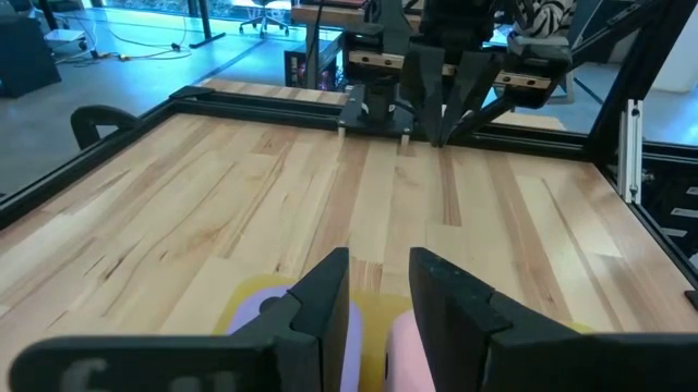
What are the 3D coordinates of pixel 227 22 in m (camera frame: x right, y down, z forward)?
(-1.644, -2.356, 4.656)

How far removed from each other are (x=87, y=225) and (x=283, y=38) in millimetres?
4802

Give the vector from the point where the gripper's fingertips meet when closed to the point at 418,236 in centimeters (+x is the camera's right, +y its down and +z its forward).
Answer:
(6.6, 2.4, 29.2)

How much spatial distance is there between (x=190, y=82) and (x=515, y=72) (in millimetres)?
3418

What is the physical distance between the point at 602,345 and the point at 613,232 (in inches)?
19.36

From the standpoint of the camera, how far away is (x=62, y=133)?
2325 mm

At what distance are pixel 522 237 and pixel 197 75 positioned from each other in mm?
3544

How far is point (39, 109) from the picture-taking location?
2.586 m

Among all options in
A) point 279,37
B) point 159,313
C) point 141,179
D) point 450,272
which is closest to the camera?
point 450,272

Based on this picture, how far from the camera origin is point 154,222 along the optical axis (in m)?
0.395

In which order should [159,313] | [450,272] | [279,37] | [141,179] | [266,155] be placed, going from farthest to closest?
[279,37]
[266,155]
[141,179]
[159,313]
[450,272]

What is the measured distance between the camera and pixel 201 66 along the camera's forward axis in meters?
3.517

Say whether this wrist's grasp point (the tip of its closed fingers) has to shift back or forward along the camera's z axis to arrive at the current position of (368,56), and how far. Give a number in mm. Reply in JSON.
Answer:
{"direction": "forward", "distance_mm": 196}

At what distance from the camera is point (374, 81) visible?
331mm

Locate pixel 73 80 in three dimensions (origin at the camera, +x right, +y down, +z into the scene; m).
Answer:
(-2.466, -1.062, 3.101)

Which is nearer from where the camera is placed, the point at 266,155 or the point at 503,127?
the point at 266,155

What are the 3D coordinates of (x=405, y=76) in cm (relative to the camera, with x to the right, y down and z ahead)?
(4.6, -10.4, 29.9)

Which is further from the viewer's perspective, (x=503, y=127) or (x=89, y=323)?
(x=503, y=127)

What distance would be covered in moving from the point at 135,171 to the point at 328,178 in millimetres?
262

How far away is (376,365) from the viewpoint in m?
0.247

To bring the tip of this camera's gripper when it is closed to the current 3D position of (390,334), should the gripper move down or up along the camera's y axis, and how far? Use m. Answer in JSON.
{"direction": "down", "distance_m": 0.065}

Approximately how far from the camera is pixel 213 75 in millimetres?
3314

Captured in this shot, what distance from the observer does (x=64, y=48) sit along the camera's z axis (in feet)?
11.908

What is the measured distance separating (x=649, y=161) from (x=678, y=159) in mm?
44

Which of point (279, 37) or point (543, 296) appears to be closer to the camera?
point (543, 296)

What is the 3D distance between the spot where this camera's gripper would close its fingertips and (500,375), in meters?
0.057

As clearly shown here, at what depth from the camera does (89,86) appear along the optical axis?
9.856 feet
